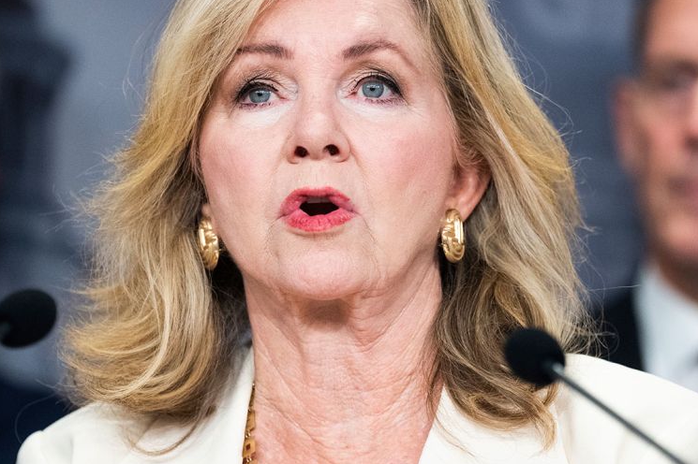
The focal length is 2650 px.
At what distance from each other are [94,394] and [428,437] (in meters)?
0.89

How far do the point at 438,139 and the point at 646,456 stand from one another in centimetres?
84

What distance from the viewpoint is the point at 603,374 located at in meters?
4.98

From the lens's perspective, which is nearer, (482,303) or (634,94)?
(482,303)

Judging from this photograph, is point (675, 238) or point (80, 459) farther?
point (675, 238)

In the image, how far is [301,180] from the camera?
4.92 metres

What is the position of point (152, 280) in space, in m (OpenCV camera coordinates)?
(-0.43, 0.11, 5.78)

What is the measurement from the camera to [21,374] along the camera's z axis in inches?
320

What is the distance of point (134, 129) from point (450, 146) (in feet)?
3.42

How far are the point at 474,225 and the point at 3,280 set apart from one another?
10.1ft

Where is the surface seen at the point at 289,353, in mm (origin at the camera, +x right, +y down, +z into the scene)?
(-120, 243, 5318)

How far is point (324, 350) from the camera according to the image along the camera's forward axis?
523cm

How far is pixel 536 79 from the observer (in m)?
8.19

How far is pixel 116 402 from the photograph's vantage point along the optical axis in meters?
5.53

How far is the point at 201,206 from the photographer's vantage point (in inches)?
227

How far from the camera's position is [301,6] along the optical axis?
5.21 m

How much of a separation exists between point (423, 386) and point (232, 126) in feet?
2.10

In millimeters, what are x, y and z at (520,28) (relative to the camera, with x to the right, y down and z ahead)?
(543, -646, 8418)

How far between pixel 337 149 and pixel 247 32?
1.47 feet

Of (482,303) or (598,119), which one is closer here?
(482,303)

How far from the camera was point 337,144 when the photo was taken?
4917 mm
